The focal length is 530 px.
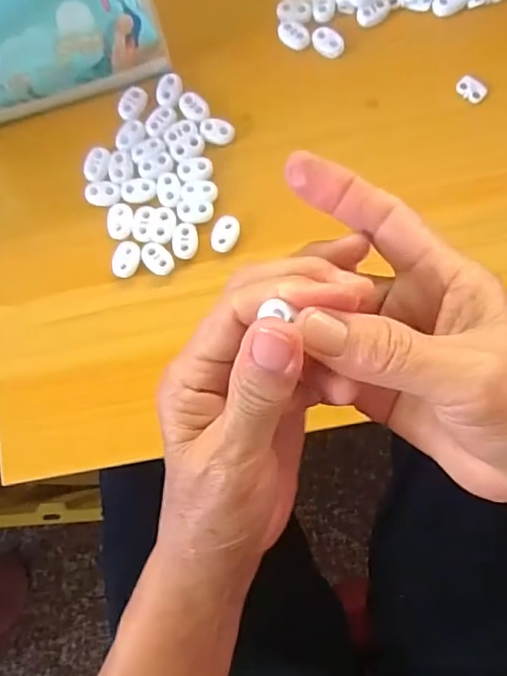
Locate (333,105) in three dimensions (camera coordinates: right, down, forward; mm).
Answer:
(53, -148, 358)

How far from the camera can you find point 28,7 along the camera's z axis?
1.038ft

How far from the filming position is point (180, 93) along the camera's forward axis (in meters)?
0.363

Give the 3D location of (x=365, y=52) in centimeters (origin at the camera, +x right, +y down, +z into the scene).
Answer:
(7.4, -18.2, 36.0)

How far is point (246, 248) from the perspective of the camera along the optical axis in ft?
1.102

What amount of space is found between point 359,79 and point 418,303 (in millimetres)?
210

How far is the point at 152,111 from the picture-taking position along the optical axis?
36.1cm

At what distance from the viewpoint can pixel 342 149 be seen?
13.93 inches

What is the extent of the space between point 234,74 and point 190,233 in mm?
112

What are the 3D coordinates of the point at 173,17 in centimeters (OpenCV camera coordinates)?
(-5.1, -20.7, 37.4)

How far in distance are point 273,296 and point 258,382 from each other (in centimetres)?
3.2

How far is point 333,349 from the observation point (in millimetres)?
188

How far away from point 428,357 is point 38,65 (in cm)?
29.5

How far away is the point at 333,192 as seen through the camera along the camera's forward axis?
21.7cm

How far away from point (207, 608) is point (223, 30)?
35.3cm

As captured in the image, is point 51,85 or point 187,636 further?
point 51,85

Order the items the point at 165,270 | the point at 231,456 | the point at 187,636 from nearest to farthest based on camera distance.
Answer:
the point at 231,456
the point at 187,636
the point at 165,270

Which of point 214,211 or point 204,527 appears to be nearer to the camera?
point 204,527

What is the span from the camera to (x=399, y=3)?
0.364 m

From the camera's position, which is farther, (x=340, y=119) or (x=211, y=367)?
(x=340, y=119)

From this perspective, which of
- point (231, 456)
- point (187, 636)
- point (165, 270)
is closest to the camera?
point (231, 456)

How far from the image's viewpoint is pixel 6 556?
817 mm

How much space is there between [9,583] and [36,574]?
0.131 feet
